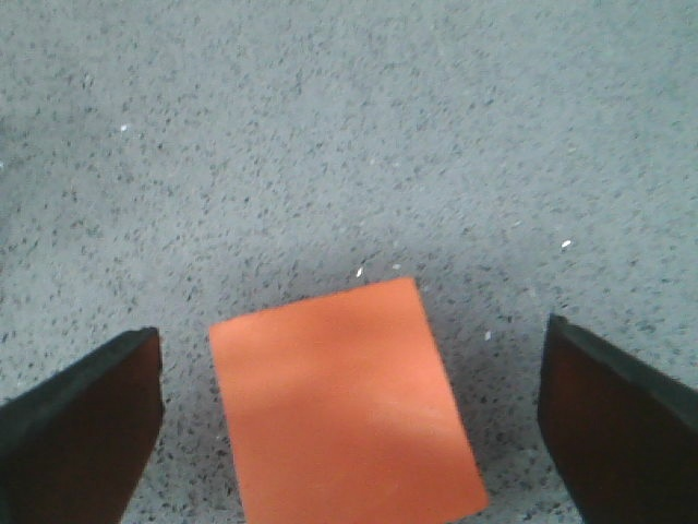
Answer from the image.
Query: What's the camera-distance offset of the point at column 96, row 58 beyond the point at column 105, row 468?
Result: roughly 173 millimetres
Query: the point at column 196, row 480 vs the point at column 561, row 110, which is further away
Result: the point at column 561, row 110
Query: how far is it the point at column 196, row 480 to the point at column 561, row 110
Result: roughly 227 millimetres
